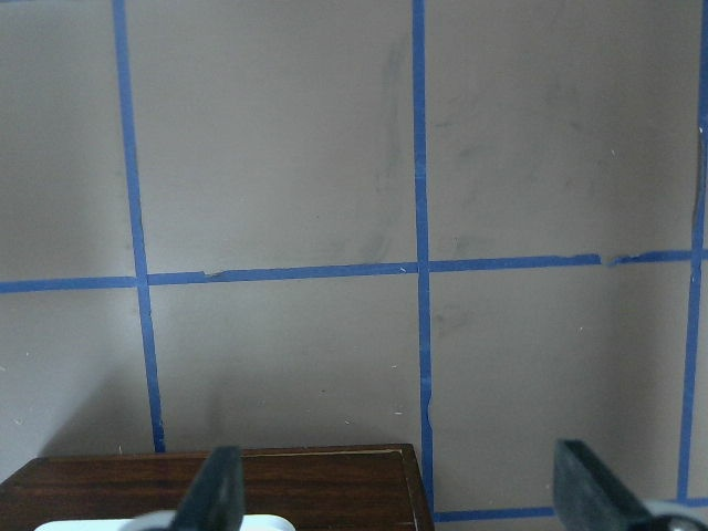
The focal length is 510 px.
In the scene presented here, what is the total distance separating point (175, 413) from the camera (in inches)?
18.15

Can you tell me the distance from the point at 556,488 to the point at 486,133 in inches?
13.15

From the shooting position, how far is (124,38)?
0.414 metres

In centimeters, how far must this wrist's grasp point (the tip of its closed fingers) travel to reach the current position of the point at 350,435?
32.1

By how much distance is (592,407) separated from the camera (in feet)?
1.517

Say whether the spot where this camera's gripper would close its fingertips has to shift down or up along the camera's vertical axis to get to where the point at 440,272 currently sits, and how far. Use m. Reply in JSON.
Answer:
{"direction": "up", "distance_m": 0.051}

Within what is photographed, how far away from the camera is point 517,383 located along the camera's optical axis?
459 millimetres

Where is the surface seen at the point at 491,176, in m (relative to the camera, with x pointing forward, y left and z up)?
(0.432, -0.111, 0.072)

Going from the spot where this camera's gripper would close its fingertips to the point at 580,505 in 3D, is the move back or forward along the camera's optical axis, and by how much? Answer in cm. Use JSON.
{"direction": "back", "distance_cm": 3.3}

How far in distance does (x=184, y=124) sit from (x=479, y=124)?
0.805ft

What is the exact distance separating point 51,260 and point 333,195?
9.84 inches

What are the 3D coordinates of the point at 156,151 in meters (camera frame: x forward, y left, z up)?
(0.427, 0.170, 0.093)

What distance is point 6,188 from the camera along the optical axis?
0.431m

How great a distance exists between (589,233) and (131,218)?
39.2 centimetres

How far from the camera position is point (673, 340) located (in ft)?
1.489

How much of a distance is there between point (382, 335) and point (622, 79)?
0.965ft

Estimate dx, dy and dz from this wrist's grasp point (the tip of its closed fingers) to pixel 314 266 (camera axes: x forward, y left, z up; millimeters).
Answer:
(283, 50, 57)

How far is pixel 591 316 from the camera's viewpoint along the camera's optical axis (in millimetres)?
450

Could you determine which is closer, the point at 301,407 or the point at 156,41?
the point at 156,41

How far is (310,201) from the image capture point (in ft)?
1.424

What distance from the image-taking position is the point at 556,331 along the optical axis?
0.452m

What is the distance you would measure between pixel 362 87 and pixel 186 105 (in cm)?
14.6

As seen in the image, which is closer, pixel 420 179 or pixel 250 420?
pixel 420 179

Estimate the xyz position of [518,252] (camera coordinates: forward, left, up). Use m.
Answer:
(0.441, -0.136, 0.008)
